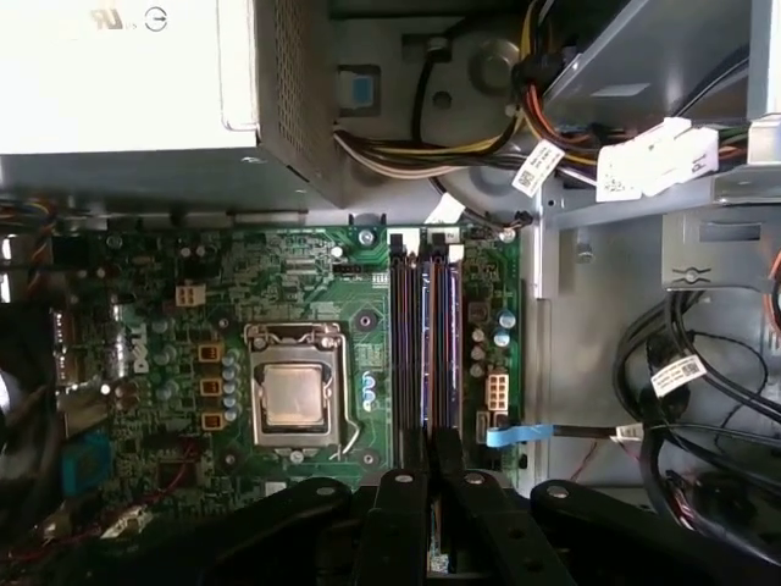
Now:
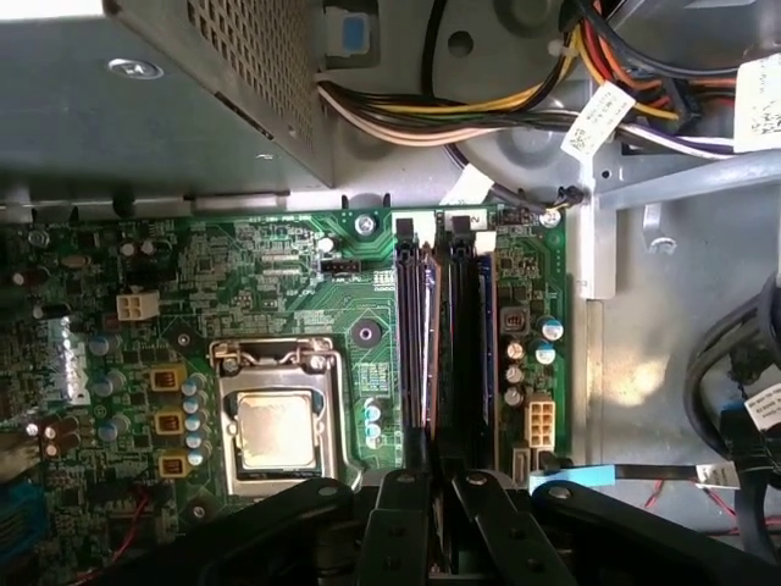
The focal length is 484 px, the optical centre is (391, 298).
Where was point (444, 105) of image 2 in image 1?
[429, 148]
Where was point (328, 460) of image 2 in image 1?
[334, 419]
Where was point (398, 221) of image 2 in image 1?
[391, 235]
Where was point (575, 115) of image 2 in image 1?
[524, 159]
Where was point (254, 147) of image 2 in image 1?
[295, 186]
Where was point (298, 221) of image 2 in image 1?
[315, 233]
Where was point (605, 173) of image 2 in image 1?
[551, 202]
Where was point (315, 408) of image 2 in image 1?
[324, 378]
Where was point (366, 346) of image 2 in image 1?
[365, 330]
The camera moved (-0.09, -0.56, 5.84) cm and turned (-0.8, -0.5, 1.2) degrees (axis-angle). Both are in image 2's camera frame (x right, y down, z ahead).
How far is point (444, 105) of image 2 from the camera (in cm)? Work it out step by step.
Match in image 1: (429, 148)
Lens distortion: small
Corrected for the turn = (429, 148) rotated by (0.8, 0.5, -1.2) degrees = (430, 140)
Disparity in y = 140 - 105 = 35 px
Pixels from centre = 140 - 298 = -158 px
Depth = (focal length * move down - pixels from centre * move ahead) / disparity = (484 * (-0.56) - (-158) * 5.84) / 35 = (-271.04 - (-922.72)) / 35 = 651.68 / 35 = 18.6 cm
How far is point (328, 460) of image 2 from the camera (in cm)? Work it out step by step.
Match in image 1: (334, 419)
Lens distortion: small
Corrected for the turn = (334, 419) rotated by (0.8, 0.5, -1.2) degrees = (341, 413)
Disparity in y = 413 - 460 = -47 px
Pixels from centre = 413 - 298 = 115 px
Depth = (focal length * move down - pixels from centre * move ahead) / disparity = (484 * (-0.56) - 115 * 5.84) / (-47) = (-271.04 - 671.6) / (-47) = -942.64 / (-47) = 20.1 cm
